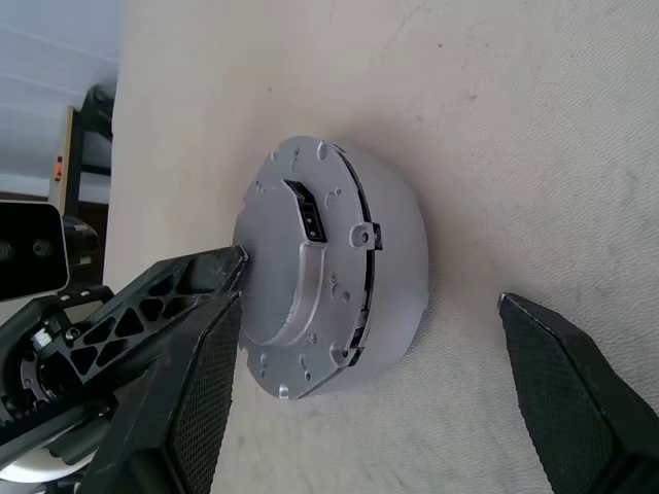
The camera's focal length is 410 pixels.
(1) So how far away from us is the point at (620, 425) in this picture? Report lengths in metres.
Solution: 0.062 metres.
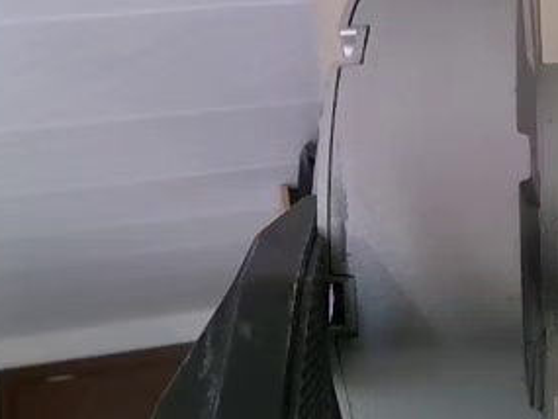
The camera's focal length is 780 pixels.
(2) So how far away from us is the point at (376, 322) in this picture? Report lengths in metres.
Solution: 0.087 metres.
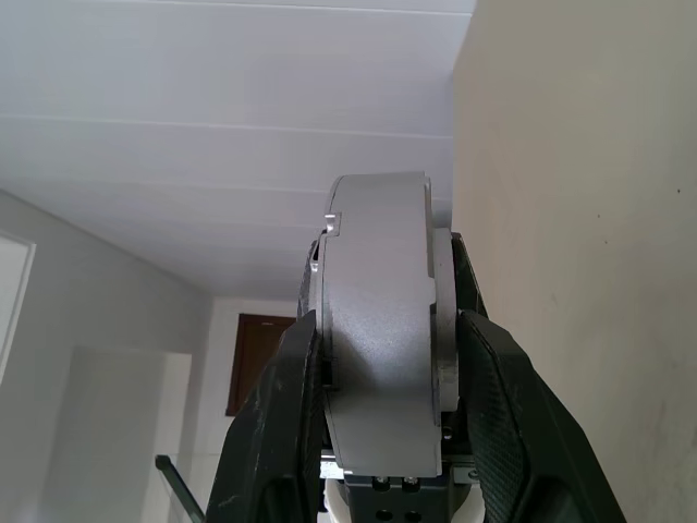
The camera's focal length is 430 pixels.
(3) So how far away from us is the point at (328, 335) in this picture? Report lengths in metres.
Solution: 0.089 metres.
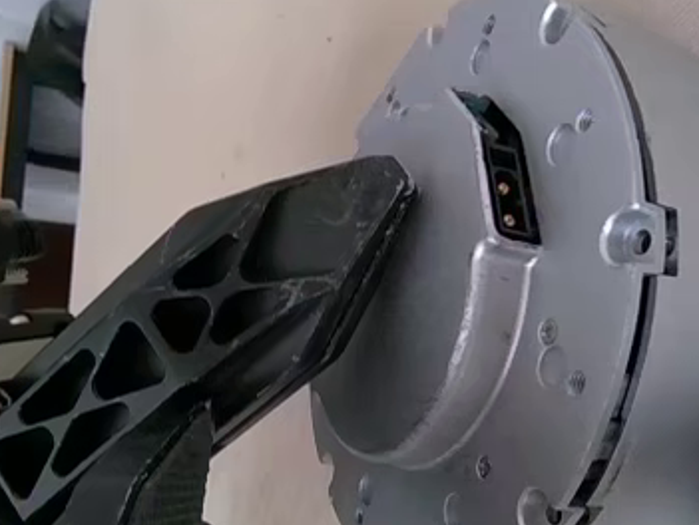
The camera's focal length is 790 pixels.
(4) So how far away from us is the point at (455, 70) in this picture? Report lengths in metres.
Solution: 0.124 metres.
